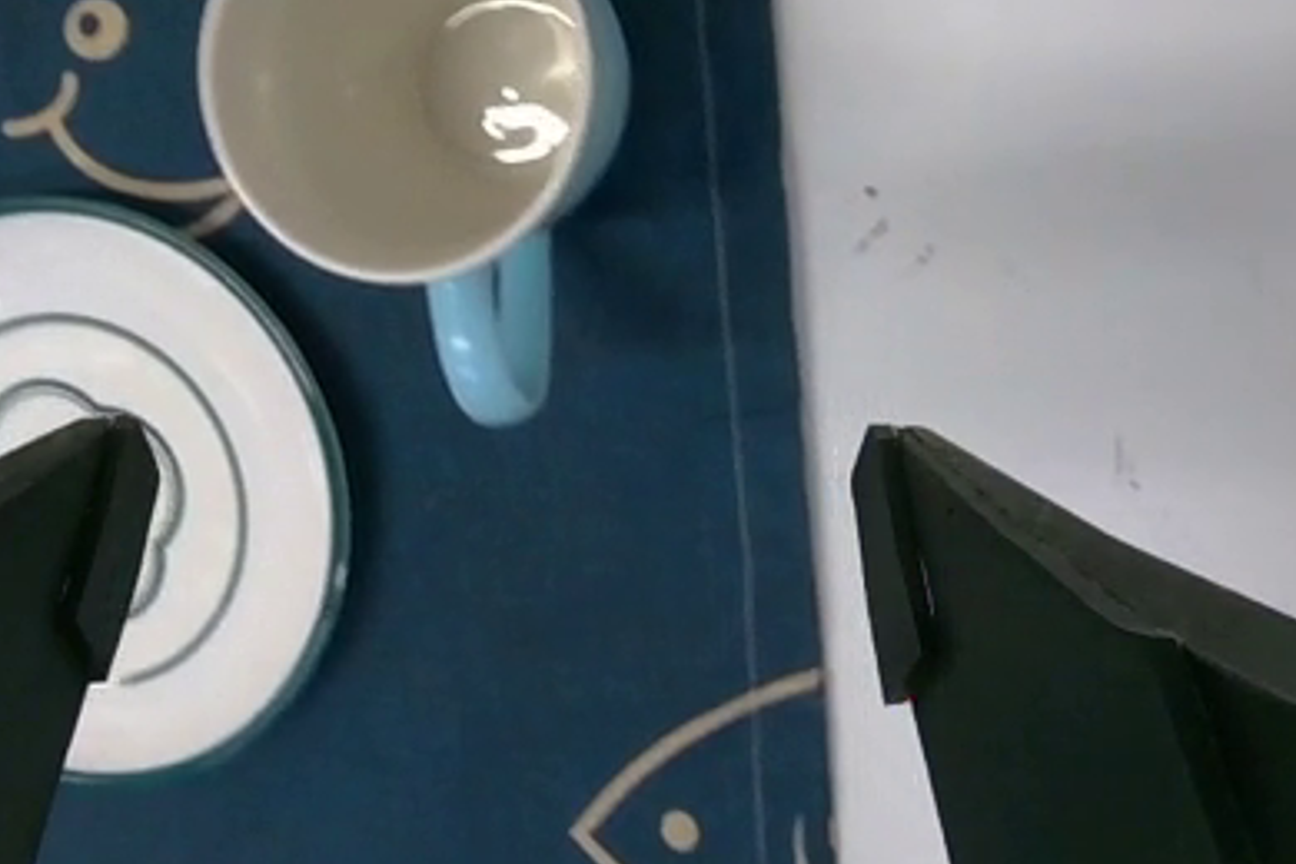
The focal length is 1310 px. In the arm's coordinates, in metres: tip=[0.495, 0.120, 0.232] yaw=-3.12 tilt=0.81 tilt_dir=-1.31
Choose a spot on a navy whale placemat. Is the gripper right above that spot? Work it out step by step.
Navy whale placemat: at (536, 802)
Spot straight below the gripper: (721, 293)
Gap right in the picture ≈ -0.053 m
Gap up in the picture ≈ -0.151 m
Picture right, in the arm's axes = (cos(yaw), sin(yaw)) = (cos(-3.12), sin(-3.12)) = (-1.000, -0.022)
Picture up, in the arm's axes = (-sin(yaw), cos(yaw)) = (0.022, -1.000)
Move = gap right × picture right + gap up × picture up = -0.053 × (-1.000, -0.022) + (-0.151) × (0.022, -1.000) = (0.050, 0.152) m
Goal = tip + move = (0.495, 0.120) + (0.050, 0.152) = (0.545, 0.272) m
Length of the move = √(0.050² + 0.152²) = 0.160 m
Lined up (within 0.02 m)? 0.160 ≥ 0.02, so no
